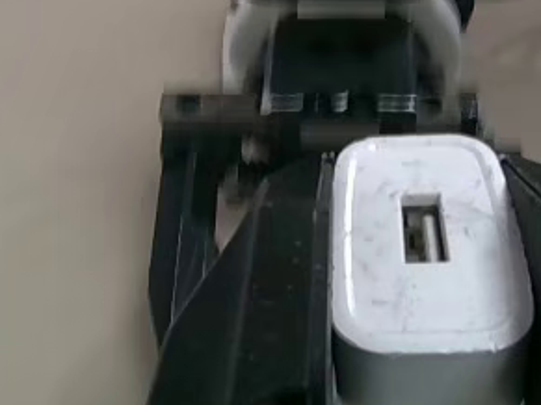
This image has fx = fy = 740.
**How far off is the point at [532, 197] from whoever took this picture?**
8.2cm, roughly.

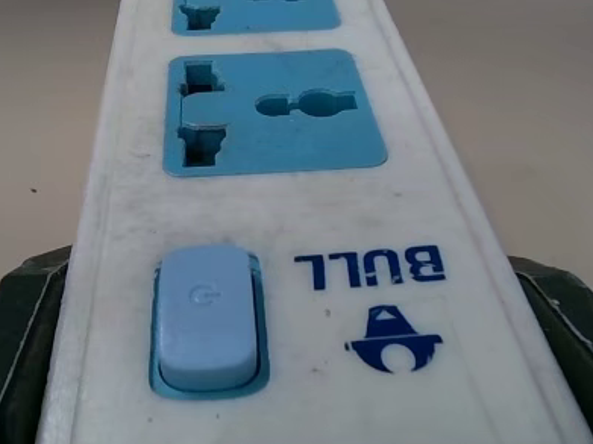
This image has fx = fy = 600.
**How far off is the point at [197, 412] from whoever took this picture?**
6.2cm, roughly.

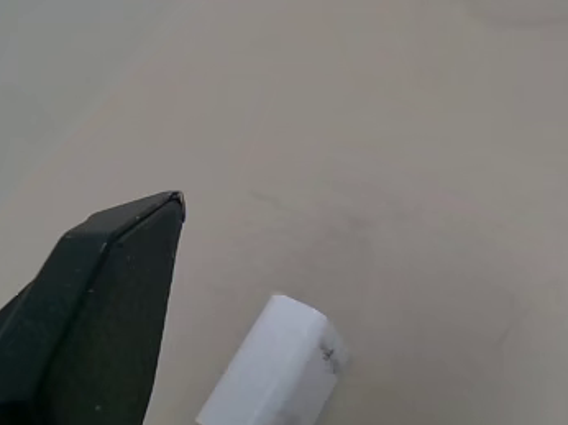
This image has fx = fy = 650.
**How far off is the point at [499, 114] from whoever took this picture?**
24.9cm, roughly.

